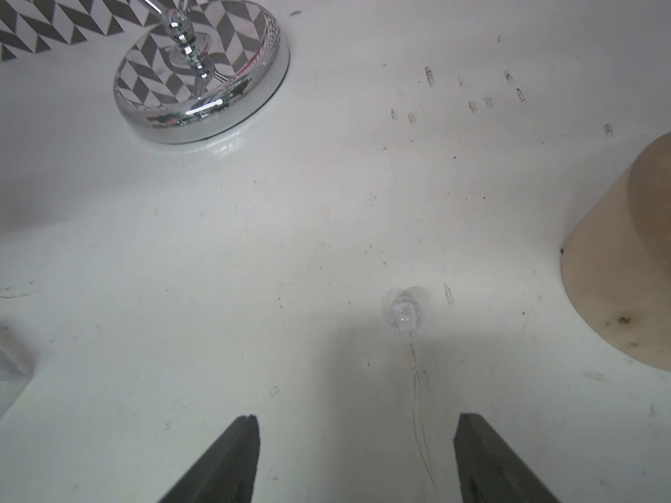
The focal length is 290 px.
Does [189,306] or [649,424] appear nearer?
[649,424]

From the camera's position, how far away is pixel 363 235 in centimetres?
17.6

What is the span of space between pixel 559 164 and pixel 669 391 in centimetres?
11.6

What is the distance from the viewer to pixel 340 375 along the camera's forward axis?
0.142m

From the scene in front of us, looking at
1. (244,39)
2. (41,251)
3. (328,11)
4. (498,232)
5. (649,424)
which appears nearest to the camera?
(649,424)

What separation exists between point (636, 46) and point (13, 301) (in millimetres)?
466

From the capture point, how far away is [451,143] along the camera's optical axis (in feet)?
0.647

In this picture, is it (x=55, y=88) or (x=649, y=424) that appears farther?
(x=55, y=88)

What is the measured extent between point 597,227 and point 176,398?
0.211 meters

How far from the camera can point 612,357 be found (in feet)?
0.420

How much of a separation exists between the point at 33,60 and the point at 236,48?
1.090 feet

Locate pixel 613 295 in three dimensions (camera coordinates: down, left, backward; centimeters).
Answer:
(1.6, -10.9, -11.7)

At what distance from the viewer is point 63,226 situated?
0.732 feet

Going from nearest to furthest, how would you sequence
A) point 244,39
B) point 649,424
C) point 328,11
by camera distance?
point 649,424
point 244,39
point 328,11

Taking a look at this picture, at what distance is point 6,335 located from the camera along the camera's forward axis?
18.5cm

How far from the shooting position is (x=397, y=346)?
144mm

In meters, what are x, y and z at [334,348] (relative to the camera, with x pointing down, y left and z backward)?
(0.047, 0.001, -0.149)

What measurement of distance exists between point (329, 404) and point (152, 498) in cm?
8.8

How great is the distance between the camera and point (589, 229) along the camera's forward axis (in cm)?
13.1

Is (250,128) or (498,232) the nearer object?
(498,232)

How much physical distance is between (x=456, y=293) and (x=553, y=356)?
46 millimetres

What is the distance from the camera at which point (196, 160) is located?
23.0 cm

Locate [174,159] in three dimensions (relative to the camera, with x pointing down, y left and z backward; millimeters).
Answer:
(-70, 132, -236)
